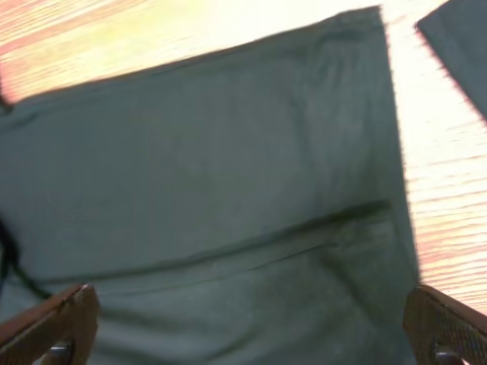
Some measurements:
Robot, how far forward along the tool axis is the grey garment at (187,183) from your fingertips in cm? 20.4 cm
What left-right shift would put the TCP in line with the grey garment at (187,183) in cm? left by 6.0 cm
